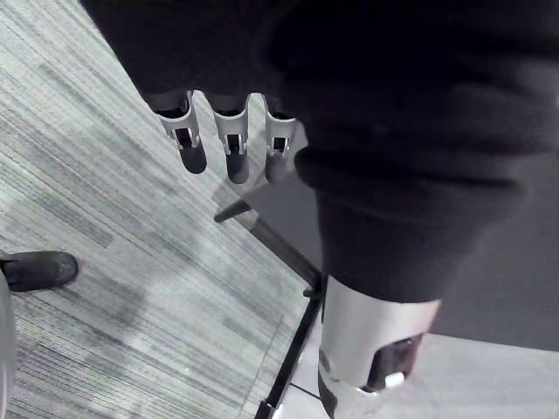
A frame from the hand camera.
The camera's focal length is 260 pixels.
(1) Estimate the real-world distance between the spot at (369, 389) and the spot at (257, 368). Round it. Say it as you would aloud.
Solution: Seventy-two centimetres
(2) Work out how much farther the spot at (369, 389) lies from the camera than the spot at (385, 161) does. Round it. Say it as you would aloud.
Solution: Four centimetres
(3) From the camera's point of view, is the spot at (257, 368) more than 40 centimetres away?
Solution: Yep
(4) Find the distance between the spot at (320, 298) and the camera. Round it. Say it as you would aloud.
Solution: Eighty-eight centimetres
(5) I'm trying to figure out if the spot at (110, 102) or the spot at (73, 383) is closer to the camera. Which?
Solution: The spot at (73, 383)
